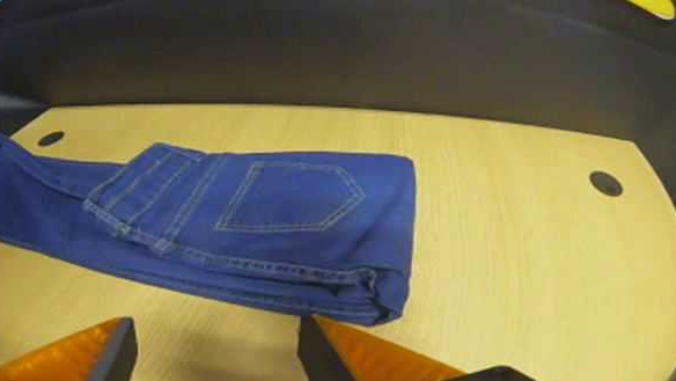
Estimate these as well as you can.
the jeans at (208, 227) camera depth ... 12 in
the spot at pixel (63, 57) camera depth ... 14 in
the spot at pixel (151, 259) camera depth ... 11 in
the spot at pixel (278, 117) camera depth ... 18 in
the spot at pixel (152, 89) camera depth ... 18 in
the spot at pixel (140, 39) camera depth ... 14 in
